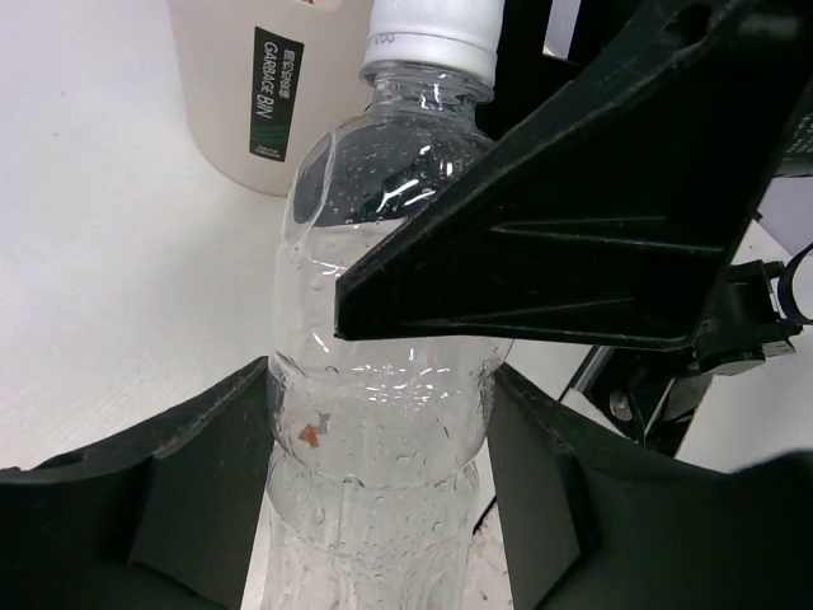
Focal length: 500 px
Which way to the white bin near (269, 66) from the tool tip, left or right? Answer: Left.
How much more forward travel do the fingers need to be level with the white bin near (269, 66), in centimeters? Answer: It's 20.9 cm.
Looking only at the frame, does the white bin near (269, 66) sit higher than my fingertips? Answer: Yes.
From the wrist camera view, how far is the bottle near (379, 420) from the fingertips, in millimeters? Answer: 28 mm, roughly.
